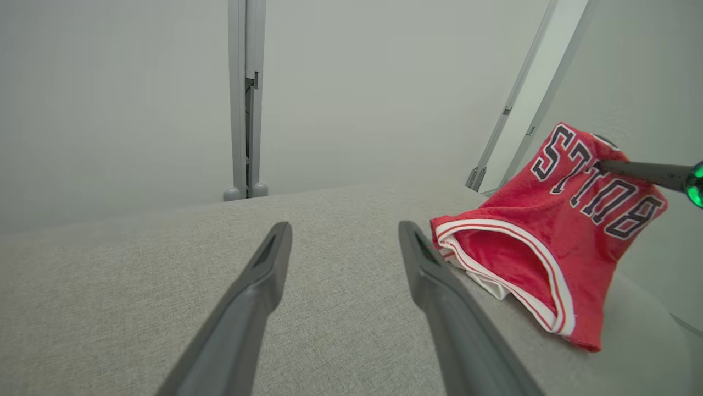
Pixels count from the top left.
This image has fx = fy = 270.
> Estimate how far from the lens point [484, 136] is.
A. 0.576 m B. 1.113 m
B
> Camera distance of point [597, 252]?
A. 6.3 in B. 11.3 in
B
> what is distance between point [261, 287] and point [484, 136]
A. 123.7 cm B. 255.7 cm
A
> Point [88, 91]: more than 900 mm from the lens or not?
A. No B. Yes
A
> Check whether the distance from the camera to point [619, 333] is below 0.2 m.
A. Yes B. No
B
